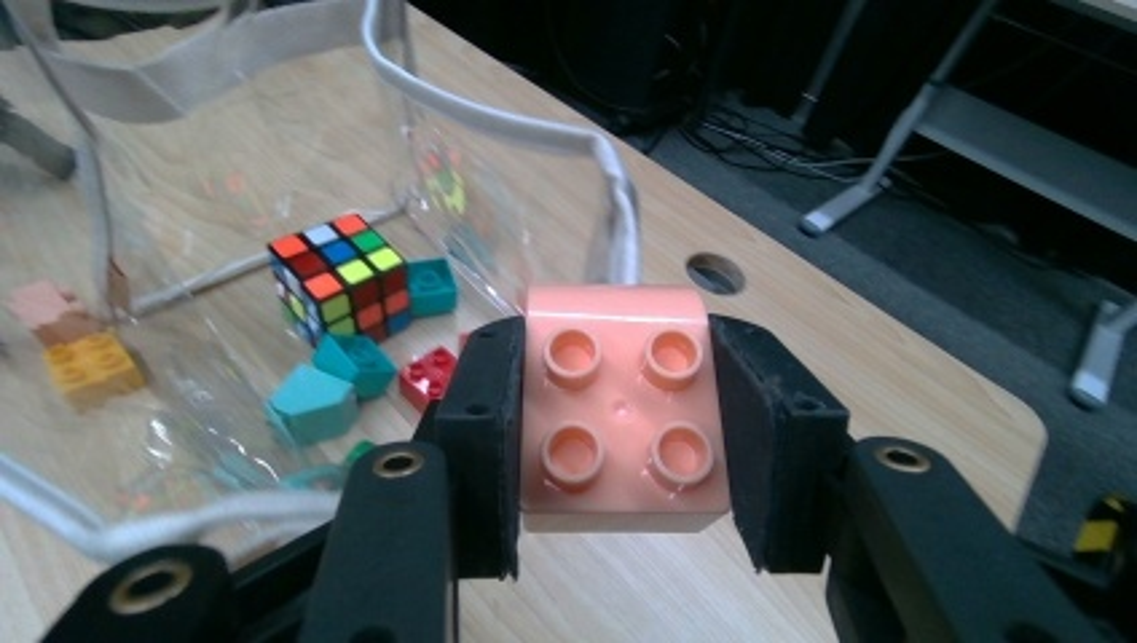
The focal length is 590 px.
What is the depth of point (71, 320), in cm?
30.2
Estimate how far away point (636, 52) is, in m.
1.681
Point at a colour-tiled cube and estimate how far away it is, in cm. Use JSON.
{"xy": [336, 263], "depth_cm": 32.0}
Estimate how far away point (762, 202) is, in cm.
176.6
